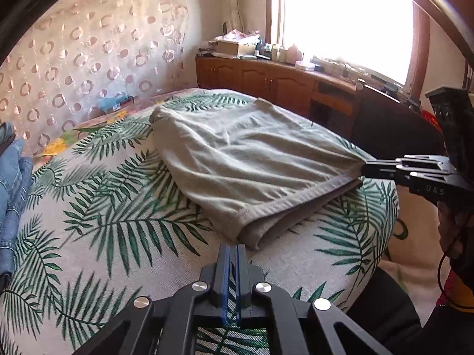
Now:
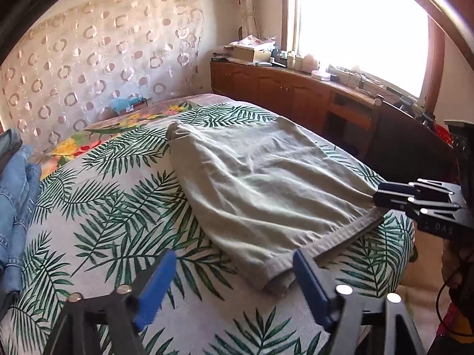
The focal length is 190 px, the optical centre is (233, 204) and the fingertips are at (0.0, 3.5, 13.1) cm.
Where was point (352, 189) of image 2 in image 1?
[328, 153]
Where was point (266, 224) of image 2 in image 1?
[240, 181]
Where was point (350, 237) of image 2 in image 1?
[326, 193]
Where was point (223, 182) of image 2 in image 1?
[200, 150]
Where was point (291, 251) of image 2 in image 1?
[265, 203]
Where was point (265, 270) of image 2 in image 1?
[239, 217]
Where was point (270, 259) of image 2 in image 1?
[244, 208]
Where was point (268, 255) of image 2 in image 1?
[241, 205]
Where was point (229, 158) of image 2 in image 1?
[206, 133]
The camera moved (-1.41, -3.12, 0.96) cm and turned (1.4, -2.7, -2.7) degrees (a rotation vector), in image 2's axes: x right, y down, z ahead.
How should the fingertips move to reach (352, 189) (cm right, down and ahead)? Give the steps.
Same point in image 1: (328, 153)
Lens distortion: too large to triangulate
Estimated depth ≈ 19.1 cm
Right of the camera ≈ 14.0 cm
Down from the camera ≈ -1.8 cm
Offset = (right, down, depth) − fingertips = (14.0, -1.8, 19.1) − (0.0, 3.5, 13.1) = (14.0, -5.3, 6.0) cm
Would the fingertips close on that exact spot? no
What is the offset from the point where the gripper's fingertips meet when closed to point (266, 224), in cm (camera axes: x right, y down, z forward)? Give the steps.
Same point in image 1: (240, 181)
Lens distortion: small
Corrected for the turn = (240, 181) rotated by (-1.4, 2.7, 2.7) degrees = (250, 186)
Disparity in y = 186 − 224 = -38 px
Pixels from centre = 186 − 204 = -18 px
Depth = (focal length × move down − pixels from centre × move ahead) ÷ disparity = (190 × (-3.12) − (-18) × 0.96) ÷ (-38) = (-592.8 − (-17.28)) ÷ (-38) = -575.52 ÷ (-38) = 15.1 cm
Right of the camera = (x − centre x) × depth ÷ focal length = (266 − 233) × 15.1 ÷ 190 = 2.6 cm
Down from the camera = (y − centre y) × depth ÷ focal length = (224 − 204) × 15.1 ÷ 190 = 1.6 cm
Offset = (right, down, depth) − fingertips = (2.6, 1.6, 15.1) − (0.0, 3.5, 13.1) = (2.6, -1.9, 2.0) cm
Would the fingertips close on that exact spot? no
